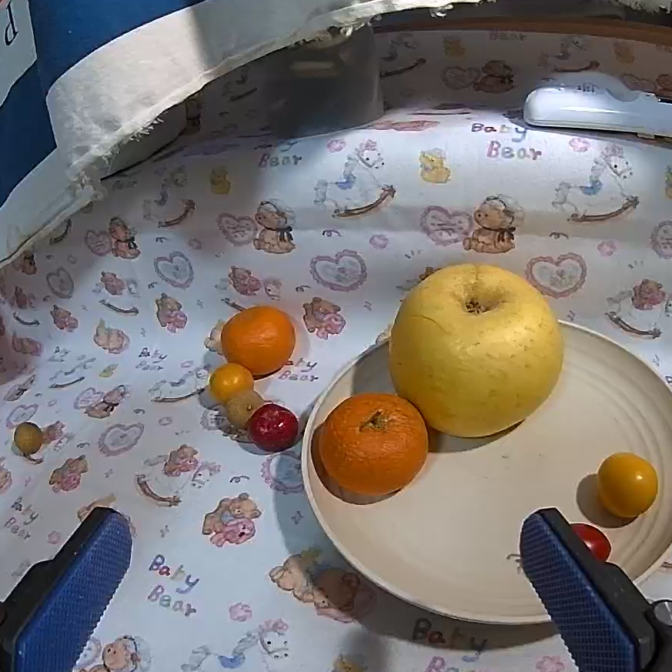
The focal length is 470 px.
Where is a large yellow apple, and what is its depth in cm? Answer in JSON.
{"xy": [473, 336], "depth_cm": 19.5}
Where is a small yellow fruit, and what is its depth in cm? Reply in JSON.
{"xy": [627, 482], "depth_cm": 16.9}
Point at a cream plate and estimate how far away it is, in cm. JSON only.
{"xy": [439, 545], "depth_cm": 19.3}
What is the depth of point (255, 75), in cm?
25.3
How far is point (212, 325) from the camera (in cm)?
36.3
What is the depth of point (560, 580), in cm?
8.3
